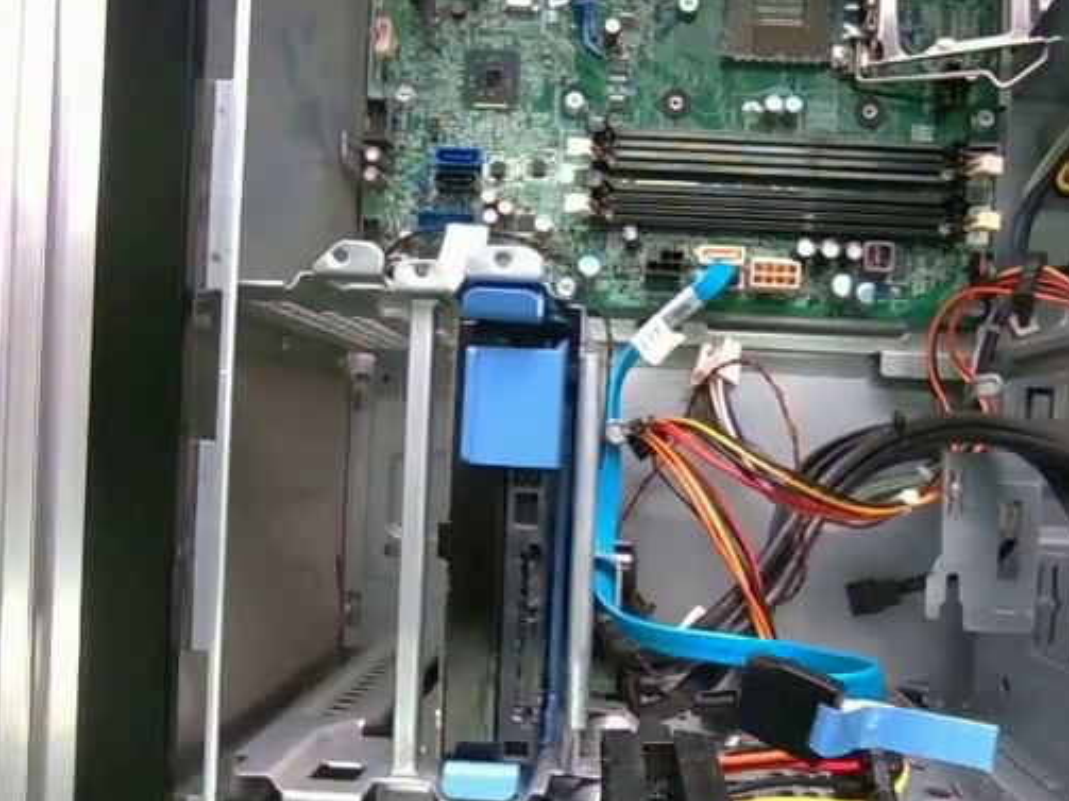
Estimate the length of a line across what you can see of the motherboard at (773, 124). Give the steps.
True span ~ 24.3 cm
Edge pixels: (368, 124), (999, 124)
Span in pixels = 999 - 368 = 631 px
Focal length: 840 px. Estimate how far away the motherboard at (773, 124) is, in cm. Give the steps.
Depth = focal length * true span / span in pixels = 840 * 24.3 / 631 = 32.3 cm
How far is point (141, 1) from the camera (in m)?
0.17
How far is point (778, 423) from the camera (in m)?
0.34
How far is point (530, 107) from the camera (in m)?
0.33
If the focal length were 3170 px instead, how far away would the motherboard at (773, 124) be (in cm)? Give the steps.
Depth = focal length * true span / span in pixels = 3170 * 24.3 / 631 = 122.1 cm
